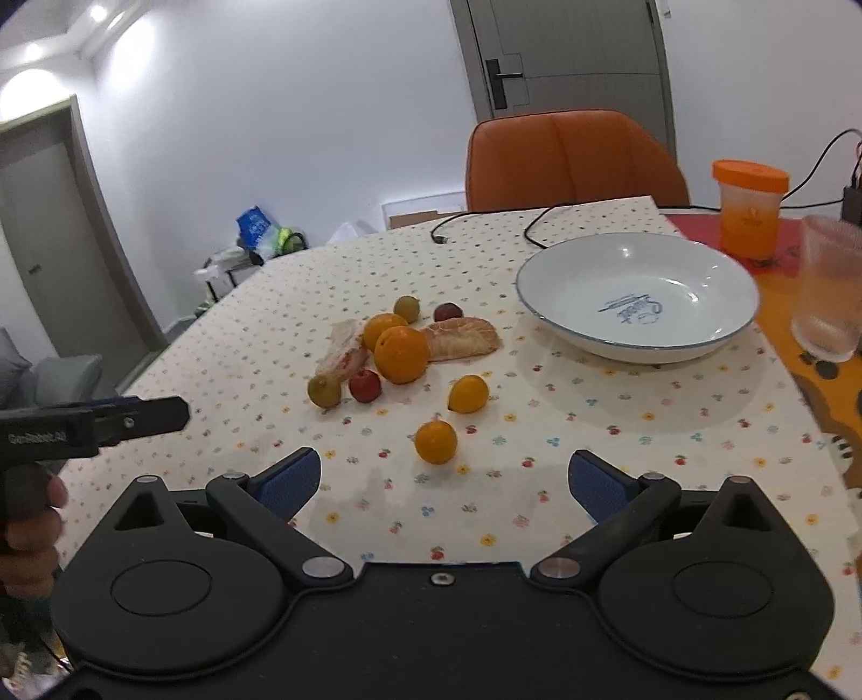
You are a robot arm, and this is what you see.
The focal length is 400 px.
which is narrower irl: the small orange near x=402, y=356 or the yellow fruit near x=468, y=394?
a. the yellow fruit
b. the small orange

a. the yellow fruit

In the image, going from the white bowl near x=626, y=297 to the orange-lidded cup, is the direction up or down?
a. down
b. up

b. up

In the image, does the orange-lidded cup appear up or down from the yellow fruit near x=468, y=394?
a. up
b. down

a. up

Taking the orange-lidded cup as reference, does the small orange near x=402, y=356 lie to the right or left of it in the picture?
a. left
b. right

a. left

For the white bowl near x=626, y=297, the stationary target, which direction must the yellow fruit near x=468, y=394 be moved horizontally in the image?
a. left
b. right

b. right

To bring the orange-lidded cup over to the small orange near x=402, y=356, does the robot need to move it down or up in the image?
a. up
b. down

b. down

